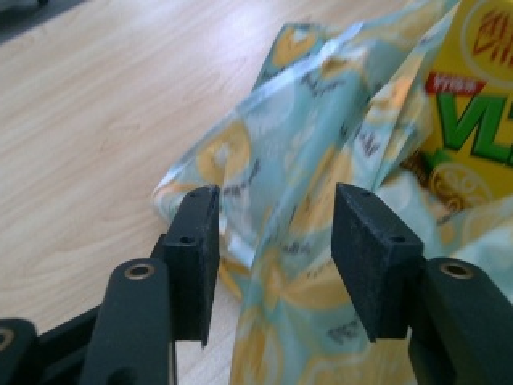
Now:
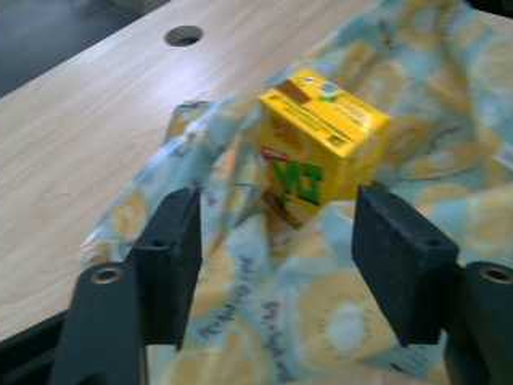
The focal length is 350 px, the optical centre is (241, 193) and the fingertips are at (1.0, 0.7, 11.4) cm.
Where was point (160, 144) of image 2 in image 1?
[252, 74]
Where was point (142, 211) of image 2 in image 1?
[244, 151]
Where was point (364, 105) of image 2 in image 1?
out of view
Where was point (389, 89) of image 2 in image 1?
out of view
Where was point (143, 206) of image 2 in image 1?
[247, 145]
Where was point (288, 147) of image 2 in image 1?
[495, 69]
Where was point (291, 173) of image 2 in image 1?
[475, 116]
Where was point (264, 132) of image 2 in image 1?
[451, 47]
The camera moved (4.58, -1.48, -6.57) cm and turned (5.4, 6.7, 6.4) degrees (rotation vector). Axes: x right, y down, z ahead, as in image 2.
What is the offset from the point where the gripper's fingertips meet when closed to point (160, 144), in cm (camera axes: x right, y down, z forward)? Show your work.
Match in image 1: (252, 74)
Lens distortion: small
Corrected for the turn = (252, 74) rotated by (-5.4, -6.7, -6.4) degrees = (200, 111)
Disparity in x = 200 - 160 = 40 px
Pixels from centre = 200 - 241 = -41 px
Depth = (focal length * move right - pixels from centre * move ahead) / disparity = (350 * 4.58 - (-41) * (-6.57)) / 40 = (1603 - 269.37) / 40 = 1333.63 / 40 = 33.3 cm
Right of the camera = (x - centre x) * depth / focal length = (160 - 241) * 33.3 / 350 = -7.7 cm
Down from the camera = (y - centre y) * depth / focal length = (144 - 193) * 33.3 / 350 = -4.7 cm
From the fingertips = (right, down, depth) - fingertips = (-7.7, -4.7, 33.3) - (1.0, 0.7, 11.4) = (-8.7, -5.4, 21.9) cm
Between the fingers? no
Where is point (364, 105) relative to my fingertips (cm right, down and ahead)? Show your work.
Match in image 1: out of view, so can't triangulate
Estimated depth: about 18.8 cm
Right of the camera = (x - centre x) * depth / focal length = (364 - 241) * 18.8 / 350 = 6.6 cm
Down from the camera = (y - centre y) * depth / focal length = (105 - 193) * 18.8 / 350 = -4.7 cm
From the fingertips = (right, down, depth) - fingertips = (6.6, -4.7, 18.8) - (1.0, 0.7, 11.4) = (5.6, -5.4, 7.4) cm
Between the fingers? no
